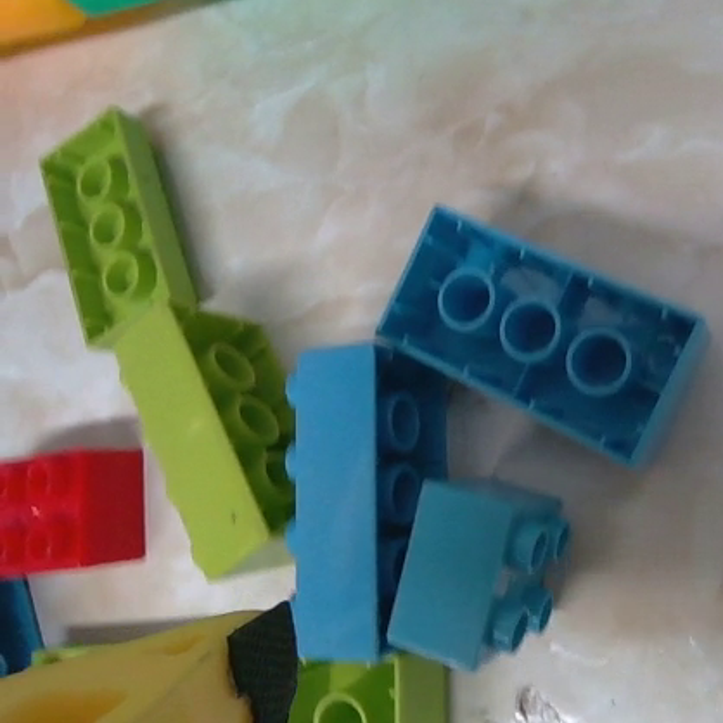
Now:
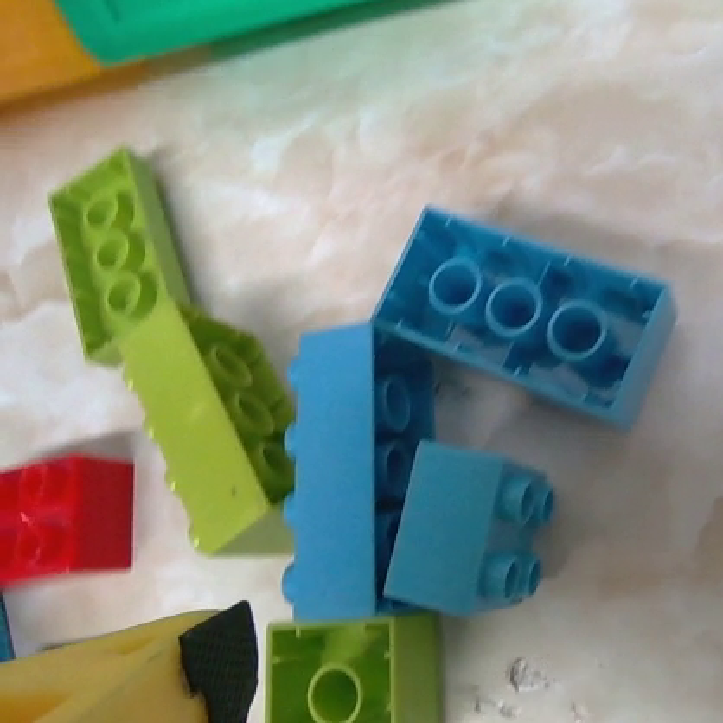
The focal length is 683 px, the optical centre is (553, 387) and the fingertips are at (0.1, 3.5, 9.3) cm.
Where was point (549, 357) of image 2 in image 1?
[568, 384]
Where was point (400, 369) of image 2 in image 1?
[408, 384]
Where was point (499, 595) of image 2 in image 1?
[506, 647]
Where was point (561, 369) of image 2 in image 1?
[581, 398]
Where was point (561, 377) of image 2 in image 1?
[581, 409]
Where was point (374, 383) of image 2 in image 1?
[376, 408]
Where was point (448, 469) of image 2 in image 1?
[455, 515]
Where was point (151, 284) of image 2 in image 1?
[150, 263]
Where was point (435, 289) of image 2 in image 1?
[444, 303]
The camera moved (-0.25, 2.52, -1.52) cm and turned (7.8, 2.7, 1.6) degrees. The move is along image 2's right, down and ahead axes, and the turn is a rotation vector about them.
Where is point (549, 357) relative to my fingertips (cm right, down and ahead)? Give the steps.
In image 1: (568, 384)
Lens distortion: small
Corrected for the turn = (568, 384) rotated by (-7.8, -2.7, -1.6) degrees = (537, 478)
Shift in y = 478 - 357 = 121 px
Pixels from centre = 478 - 387 = 91 px
Depth = (focal length * move down - pixels from centre * move ahead) / shift = (683 * 2.52 - 91 * (-1.52)) / 121 = (1721.16 - (-138.32)) / 121 = 1859.48 / 121 = 15.4 cm
Right of the camera = (x - centre x) * depth / focal length = (549 - 553) * 15.4 / 683 = -0.1 cm
Down from the camera = (y - centre y) * depth / focal length = (357 - 387) * 15.4 / 683 = -0.7 cm
Offset = (right, down, depth) - fingertips = (-0.1, -0.7, 15.4) - (0.1, 3.5, 9.3) = (-0.2, -4.2, 6.1) cm
Between the fingers? no
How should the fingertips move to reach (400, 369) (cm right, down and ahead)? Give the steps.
In image 1: (408, 384)
Lens distortion: small
Corrected for the turn = (408, 384) rotated by (-7.8, -2.7, -1.6) degrees = (374, 483)
Shift in y = 483 - 369 = 114 px
Pixels from centre = 483 - 387 = 96 px
Depth = (focal length * move down - pixels from centre * move ahead) / shift = (683 * 2.52 - 96 * (-1.52)) / 114 = (1721.16 - (-145.92)) / 114 = 1867.08 / 114 = 16.4 cm
Right of the camera = (x - centre x) * depth / focal length = (400 - 553) * 16.4 / 683 = -3.7 cm
Down from the camera = (y - centre y) * depth / focal length = (369 - 387) * 16.4 / 683 = -0.4 cm
Offset = (right, down, depth) - fingertips = (-3.7, -0.4, 16.4) - (0.1, 3.5, 9.3) = (-3.8, -3.9, 7.1) cm
Between the fingers? no
